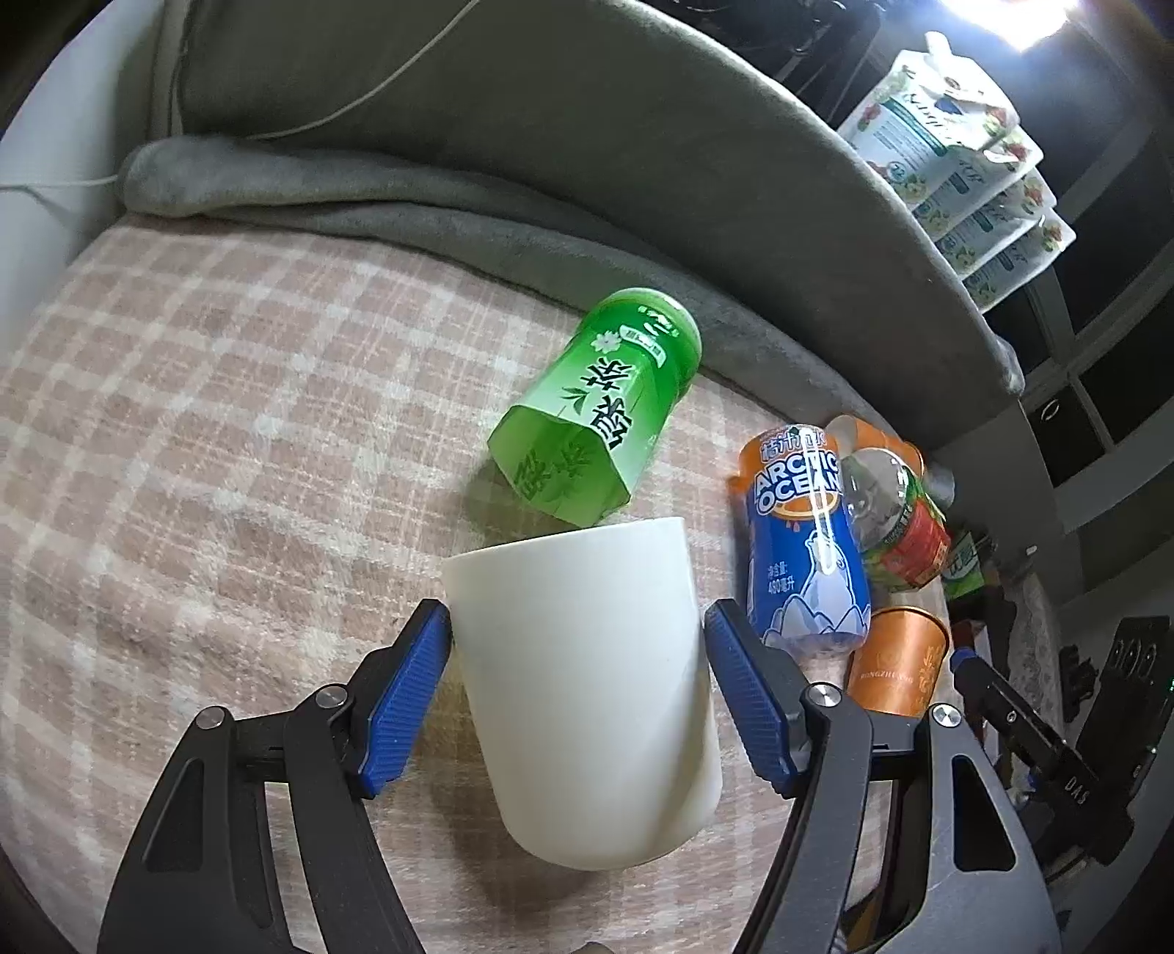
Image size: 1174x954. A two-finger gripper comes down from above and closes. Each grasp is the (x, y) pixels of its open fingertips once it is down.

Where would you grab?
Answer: [[541, 341], [675, 443]]

